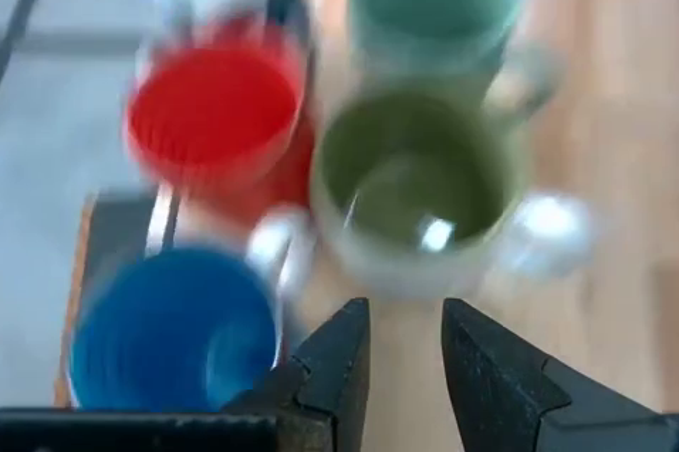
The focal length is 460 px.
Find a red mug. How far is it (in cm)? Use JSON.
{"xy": [219, 122], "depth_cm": 23.7}
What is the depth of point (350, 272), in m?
0.276
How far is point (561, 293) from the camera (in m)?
0.303
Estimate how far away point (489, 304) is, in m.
0.306
